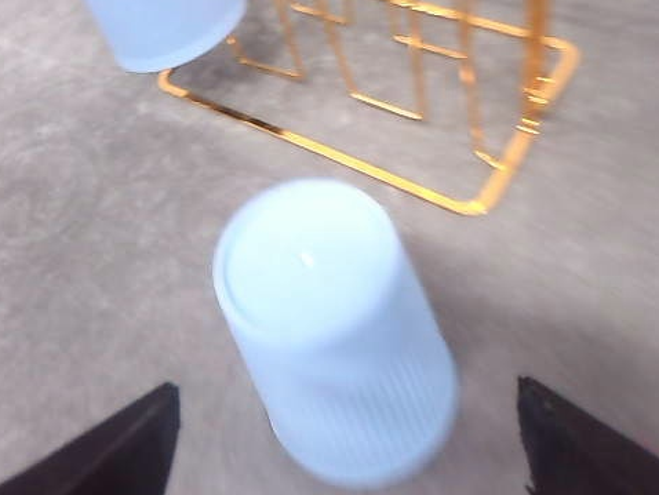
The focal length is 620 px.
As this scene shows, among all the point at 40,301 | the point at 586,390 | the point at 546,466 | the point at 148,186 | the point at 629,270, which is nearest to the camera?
the point at 546,466

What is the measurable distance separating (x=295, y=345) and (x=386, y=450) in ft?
0.26

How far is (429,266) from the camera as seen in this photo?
0.972 feet

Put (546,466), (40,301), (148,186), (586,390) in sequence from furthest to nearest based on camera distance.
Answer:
1. (148,186)
2. (40,301)
3. (586,390)
4. (546,466)

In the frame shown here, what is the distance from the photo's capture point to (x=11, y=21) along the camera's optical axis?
1.553ft

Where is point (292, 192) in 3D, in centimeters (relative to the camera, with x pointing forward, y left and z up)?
(19.8, 1.2, 1.8)

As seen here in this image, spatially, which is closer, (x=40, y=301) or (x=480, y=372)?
(x=480, y=372)

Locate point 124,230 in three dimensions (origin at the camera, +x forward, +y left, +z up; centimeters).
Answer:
(34.5, 11.2, 0.9)

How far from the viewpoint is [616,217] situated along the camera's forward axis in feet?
0.95

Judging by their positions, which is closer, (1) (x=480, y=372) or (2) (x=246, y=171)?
(1) (x=480, y=372)

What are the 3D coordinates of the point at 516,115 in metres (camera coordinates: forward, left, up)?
(0.334, -0.100, 0.071)

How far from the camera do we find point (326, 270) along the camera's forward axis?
0.18 metres

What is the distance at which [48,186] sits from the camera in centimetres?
37.4

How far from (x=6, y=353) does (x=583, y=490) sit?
0.984 feet

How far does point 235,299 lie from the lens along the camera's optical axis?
0.18 m

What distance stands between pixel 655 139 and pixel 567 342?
121 mm

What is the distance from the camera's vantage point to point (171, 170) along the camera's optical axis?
36.2 cm

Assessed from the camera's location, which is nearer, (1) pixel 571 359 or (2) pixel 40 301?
(1) pixel 571 359

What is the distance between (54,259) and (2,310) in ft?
0.12

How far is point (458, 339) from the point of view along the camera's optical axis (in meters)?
0.28

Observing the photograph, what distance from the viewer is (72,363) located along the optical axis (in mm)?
307

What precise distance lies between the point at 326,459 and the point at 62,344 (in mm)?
156

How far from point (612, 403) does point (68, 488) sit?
22.3 centimetres
